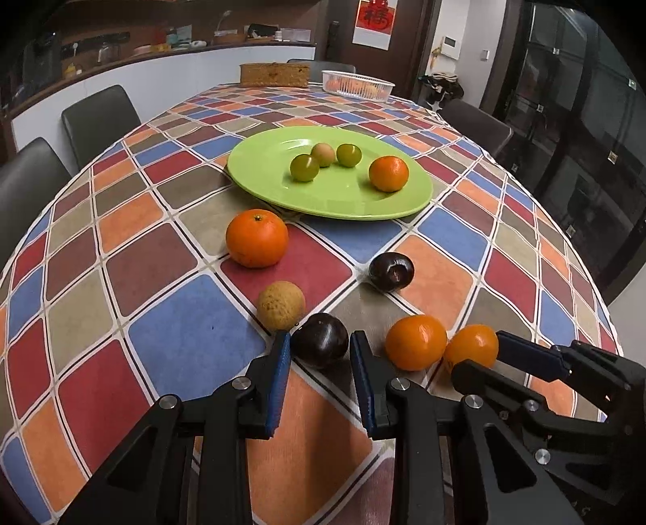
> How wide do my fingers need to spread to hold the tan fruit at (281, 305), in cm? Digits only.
2.7
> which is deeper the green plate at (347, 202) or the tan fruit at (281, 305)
green plate
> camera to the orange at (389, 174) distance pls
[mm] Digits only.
214
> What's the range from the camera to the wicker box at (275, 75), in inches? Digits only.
26.2
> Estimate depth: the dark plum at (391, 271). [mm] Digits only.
147
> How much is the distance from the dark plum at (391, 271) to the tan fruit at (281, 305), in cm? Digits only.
7.0
